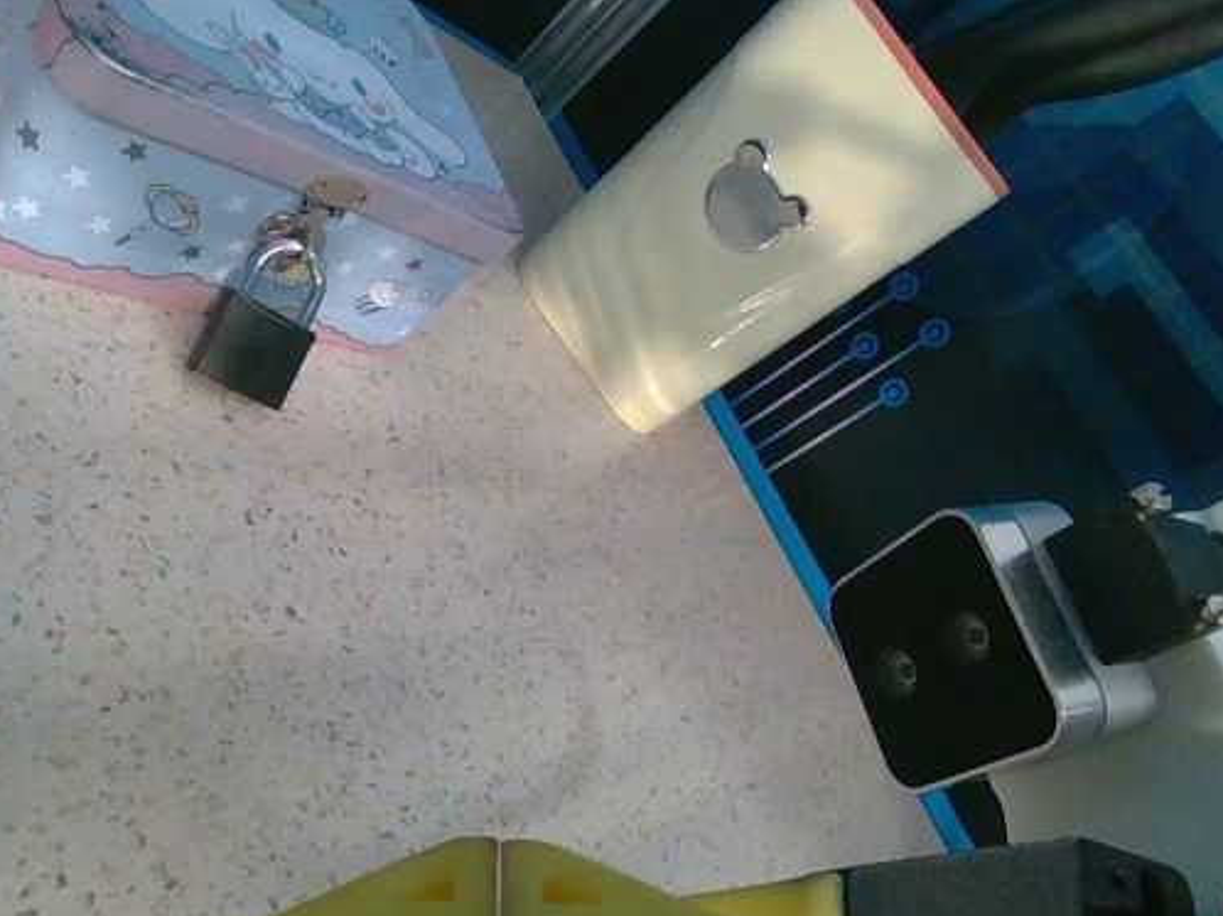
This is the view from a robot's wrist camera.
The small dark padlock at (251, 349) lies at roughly 29.2 cm from the camera.
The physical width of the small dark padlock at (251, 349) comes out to 3.1 cm.
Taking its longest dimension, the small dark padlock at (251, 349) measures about 5.0 cm.
